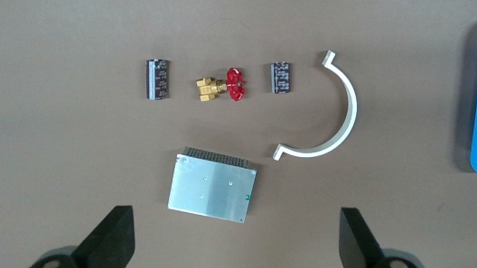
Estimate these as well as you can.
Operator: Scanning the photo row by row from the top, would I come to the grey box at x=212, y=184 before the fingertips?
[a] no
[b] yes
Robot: b
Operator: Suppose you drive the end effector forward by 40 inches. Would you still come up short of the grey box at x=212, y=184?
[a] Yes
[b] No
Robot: b
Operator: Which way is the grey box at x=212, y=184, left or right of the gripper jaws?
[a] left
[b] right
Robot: a
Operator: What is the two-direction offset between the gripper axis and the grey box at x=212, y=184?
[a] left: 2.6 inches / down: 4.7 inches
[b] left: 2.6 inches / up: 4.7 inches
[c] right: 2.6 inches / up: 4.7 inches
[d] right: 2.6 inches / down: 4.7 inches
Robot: a
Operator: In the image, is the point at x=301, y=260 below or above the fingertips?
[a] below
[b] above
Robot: a
